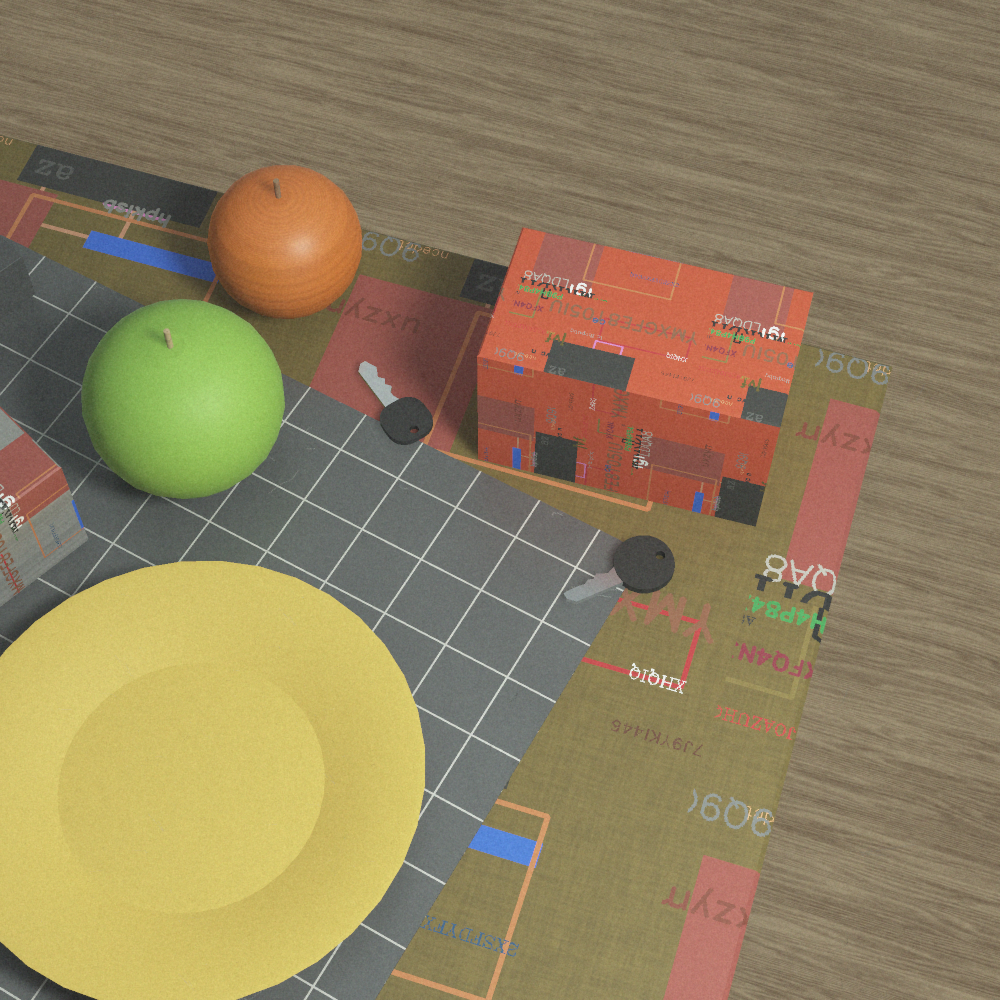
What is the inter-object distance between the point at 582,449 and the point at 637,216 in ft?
4.099

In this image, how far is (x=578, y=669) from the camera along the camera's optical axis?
2.449 feet

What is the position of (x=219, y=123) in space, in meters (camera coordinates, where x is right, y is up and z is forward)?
(-0.305, 0.410, 2.040)

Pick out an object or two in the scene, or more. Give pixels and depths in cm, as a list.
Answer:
- key [630,570]: 76.4 cm

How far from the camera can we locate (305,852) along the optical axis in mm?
701

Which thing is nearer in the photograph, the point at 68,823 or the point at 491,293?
the point at 68,823

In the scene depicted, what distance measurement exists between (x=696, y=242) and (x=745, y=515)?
1223mm

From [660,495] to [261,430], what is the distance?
0.547 feet

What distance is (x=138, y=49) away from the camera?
82.47 inches

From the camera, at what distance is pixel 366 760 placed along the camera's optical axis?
0.714 meters

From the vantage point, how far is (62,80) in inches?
81.53

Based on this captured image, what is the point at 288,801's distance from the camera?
712mm

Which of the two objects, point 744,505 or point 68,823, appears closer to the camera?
point 68,823

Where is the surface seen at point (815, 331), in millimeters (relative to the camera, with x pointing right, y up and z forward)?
(320, 171, 1904)

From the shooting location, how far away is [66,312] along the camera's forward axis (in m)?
0.832

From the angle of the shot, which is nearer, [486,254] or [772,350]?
[772,350]

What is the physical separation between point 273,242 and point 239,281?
0.081 feet

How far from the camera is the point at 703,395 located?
0.719 m
